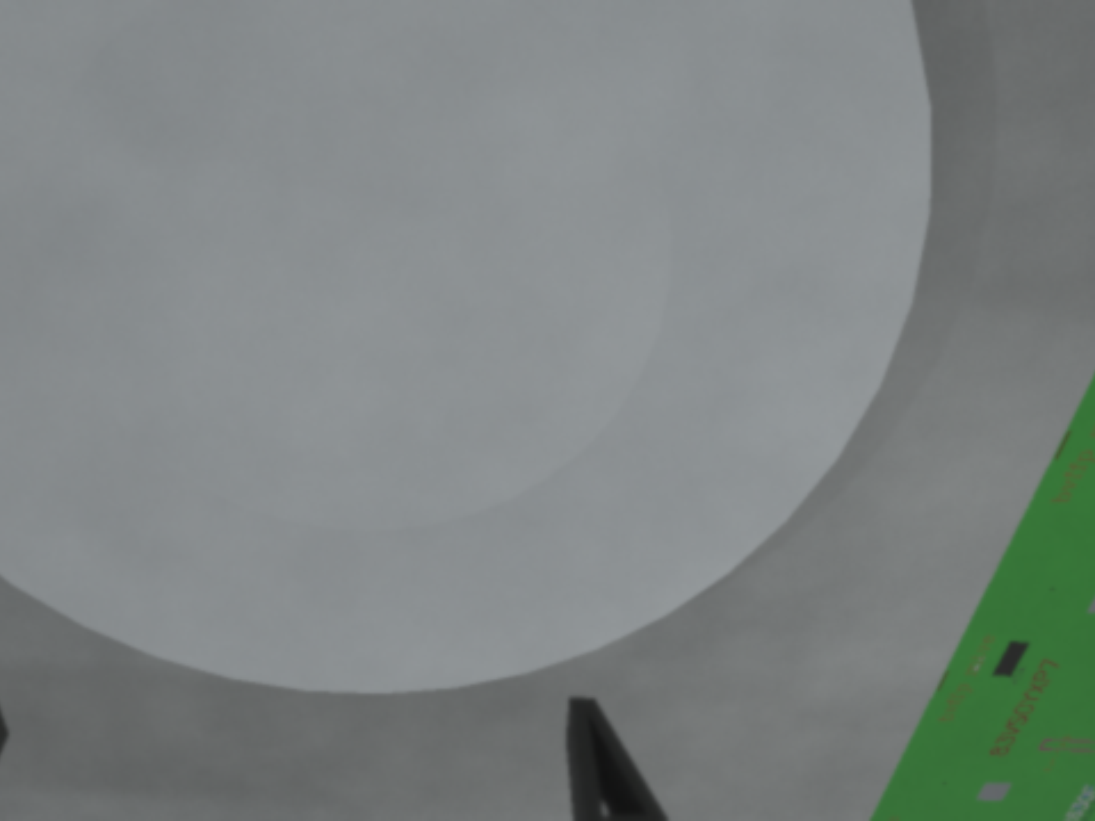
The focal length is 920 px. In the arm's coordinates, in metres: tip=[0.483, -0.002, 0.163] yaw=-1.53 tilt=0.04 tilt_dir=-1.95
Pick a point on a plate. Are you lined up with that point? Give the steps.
Plate: at (347, 299)
Spot straight below the gripper: (353, 292)
Gap right in the picture ~ -0.002 m
Gap up in the picture ~ -0.002 m
Picture right, in the arm's axes = (cos(yaw), sin(yaw)) = (cos(-1.53), sin(-1.53)) = (0.041, -0.999)
Picture up, in the arm's axes = (-sin(yaw), cos(yaw)) = (0.999, 0.041)
Move = gap right * picture right + gap up * picture up = -0.002 * (0.041, -0.999) + (-0.002) * (0.999, 0.041) = (-0.002, 0.002) m
Target = tip + move = (0.483, -0.002) + (-0.002, 0.002) = (0.481, 0.000) m
Length of the move = sqrt((-0.002)**2 + 0.002**2) = 0.003 m
Lined up (within 0.02 m)? 0.003 < 0.02, so yes
